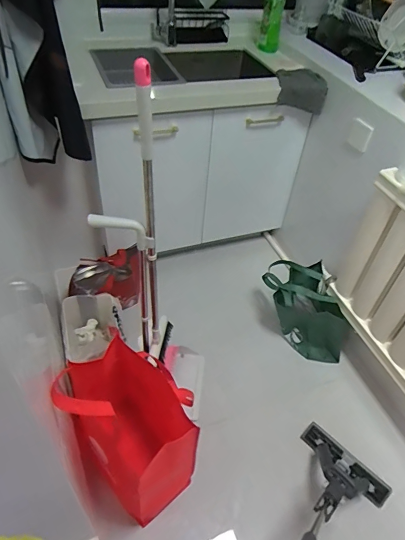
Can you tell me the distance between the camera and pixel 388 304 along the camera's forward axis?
4.048 ft

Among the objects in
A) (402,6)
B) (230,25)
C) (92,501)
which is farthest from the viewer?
(230,25)

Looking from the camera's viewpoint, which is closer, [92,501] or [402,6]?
[92,501]

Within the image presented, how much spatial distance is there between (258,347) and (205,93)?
0.945 meters

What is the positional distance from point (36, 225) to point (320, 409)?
4.177 ft

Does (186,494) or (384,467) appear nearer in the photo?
(186,494)

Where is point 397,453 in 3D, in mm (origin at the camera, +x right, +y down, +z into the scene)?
(660, 620, 1346)

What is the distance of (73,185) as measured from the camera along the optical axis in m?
1.367

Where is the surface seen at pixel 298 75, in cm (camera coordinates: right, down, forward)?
(33.5, -67.8, 133.5)

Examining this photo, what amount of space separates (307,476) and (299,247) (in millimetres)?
1006

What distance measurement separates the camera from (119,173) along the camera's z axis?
1.393 metres

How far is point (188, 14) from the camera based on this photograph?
144.2cm

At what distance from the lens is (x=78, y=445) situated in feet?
3.602

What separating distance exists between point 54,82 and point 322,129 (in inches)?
37.68

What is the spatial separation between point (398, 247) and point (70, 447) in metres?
1.043

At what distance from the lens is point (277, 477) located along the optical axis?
1223 mm

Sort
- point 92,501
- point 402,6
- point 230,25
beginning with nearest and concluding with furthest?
1. point 92,501
2. point 402,6
3. point 230,25

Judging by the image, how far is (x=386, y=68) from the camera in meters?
1.343

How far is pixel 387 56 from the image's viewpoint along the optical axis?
1.348 m

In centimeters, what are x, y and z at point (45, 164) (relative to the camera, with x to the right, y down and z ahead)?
(-47.9, -32.6, 120.0)

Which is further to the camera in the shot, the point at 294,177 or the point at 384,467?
the point at 294,177

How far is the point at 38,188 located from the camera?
132.1 cm

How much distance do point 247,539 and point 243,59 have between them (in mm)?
1664
